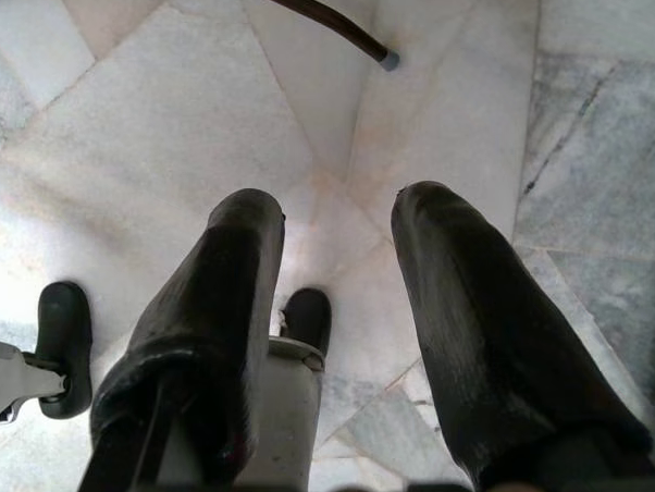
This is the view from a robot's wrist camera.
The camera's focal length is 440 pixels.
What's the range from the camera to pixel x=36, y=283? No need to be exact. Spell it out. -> sixty-three centimetres
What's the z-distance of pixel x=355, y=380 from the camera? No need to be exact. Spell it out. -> sixty-five centimetres
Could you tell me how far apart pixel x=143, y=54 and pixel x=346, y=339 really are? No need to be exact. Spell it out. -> fifty-two centimetres
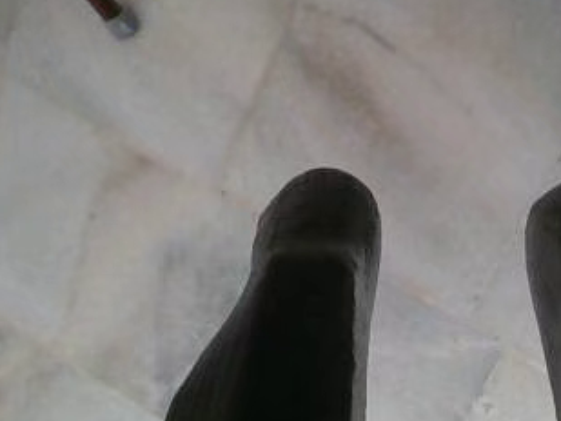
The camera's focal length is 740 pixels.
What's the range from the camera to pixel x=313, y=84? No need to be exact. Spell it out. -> sixty-six centimetres
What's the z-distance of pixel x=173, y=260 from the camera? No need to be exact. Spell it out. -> seventy-five centimetres
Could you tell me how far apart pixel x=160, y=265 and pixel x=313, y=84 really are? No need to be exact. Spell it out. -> twenty-four centimetres
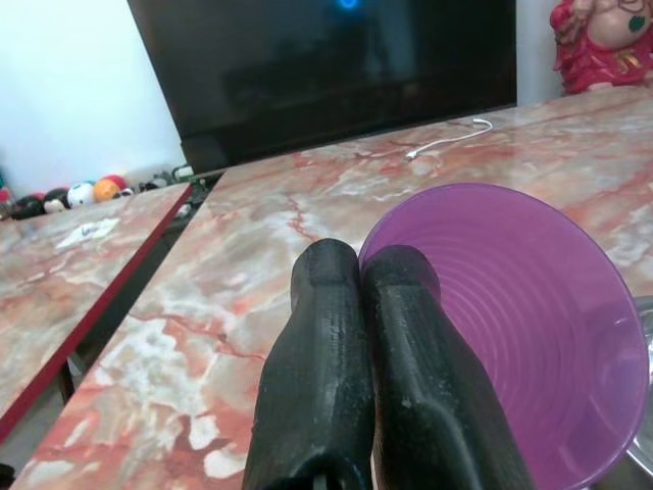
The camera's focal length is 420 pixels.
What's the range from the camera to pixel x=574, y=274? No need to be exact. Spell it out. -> twelve centimetres
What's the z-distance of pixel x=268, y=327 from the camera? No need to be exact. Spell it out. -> thirty-nine centimetres
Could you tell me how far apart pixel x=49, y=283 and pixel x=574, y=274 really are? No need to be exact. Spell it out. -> seventy-one centimetres
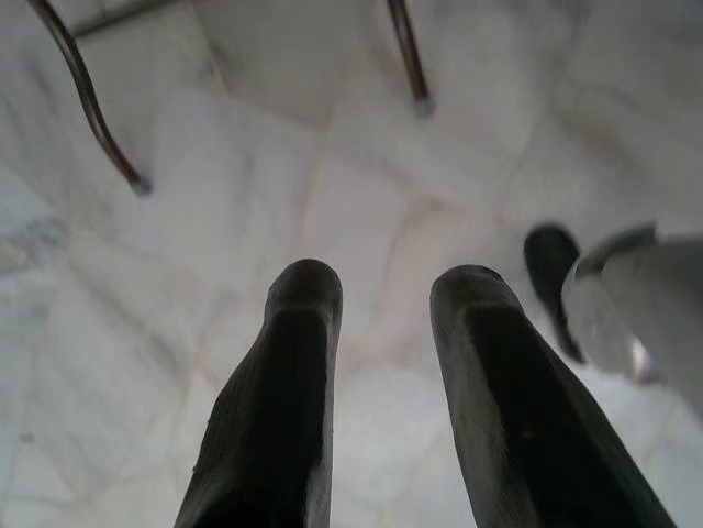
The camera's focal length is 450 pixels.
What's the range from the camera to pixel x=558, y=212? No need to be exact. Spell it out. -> fifty-nine centimetres
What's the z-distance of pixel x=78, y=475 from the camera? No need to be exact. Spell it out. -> eighty-three centimetres
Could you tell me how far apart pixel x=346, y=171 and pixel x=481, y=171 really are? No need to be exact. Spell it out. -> nineteen centimetres
